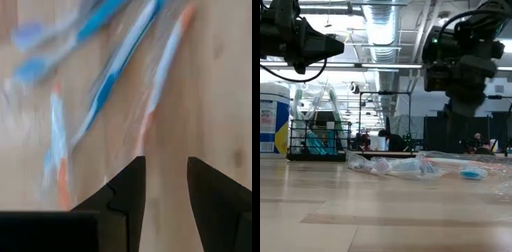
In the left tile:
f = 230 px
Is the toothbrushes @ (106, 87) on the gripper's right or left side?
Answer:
From what I can see, left.
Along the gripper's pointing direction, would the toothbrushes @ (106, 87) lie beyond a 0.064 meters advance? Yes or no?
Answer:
Yes
